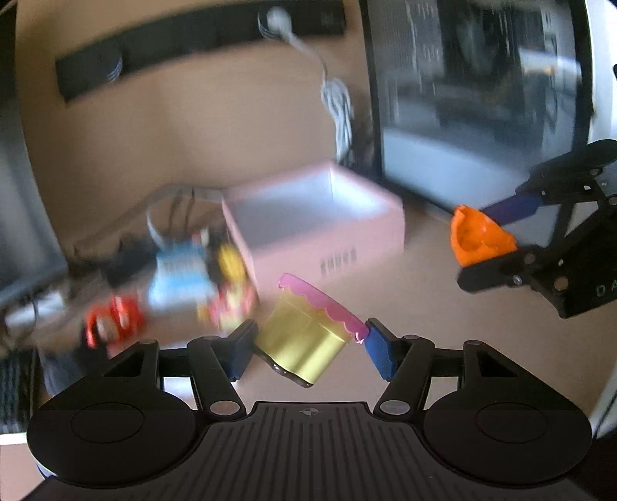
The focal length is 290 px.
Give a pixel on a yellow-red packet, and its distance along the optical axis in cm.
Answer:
(232, 285), 32.4 cm

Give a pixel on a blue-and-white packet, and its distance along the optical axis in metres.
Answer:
(181, 275), 0.313 metres

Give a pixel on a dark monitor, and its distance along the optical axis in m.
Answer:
(479,88), 0.259 m

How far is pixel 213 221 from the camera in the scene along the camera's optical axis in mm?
477

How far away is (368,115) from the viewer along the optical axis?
20.10 inches

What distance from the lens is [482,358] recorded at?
0.264 feet

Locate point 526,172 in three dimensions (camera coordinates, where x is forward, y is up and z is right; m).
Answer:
(0.254, 0.097, 0.250)

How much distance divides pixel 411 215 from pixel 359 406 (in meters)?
0.42

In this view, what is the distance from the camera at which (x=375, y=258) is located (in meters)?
0.36

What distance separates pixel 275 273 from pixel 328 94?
0.34 m

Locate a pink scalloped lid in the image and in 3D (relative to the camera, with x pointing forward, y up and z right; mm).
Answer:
(319,300), at (128, -19, 5)

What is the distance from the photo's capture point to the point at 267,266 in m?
0.30

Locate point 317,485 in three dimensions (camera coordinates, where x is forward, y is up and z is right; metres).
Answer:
(0.038, -0.039, 0.001)

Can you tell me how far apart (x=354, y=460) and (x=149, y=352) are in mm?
72

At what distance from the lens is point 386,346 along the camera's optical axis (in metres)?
0.10

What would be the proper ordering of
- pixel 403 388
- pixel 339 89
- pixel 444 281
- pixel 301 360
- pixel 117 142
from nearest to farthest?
pixel 403 388 → pixel 301 360 → pixel 444 281 → pixel 117 142 → pixel 339 89

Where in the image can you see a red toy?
(113, 322)

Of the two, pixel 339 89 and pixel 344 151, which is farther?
pixel 344 151

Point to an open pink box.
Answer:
(319,223)

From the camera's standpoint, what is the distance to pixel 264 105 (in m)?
0.43

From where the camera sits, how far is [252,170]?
18.92 inches

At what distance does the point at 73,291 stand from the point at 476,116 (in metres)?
0.66

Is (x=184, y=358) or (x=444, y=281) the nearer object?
(x=184, y=358)
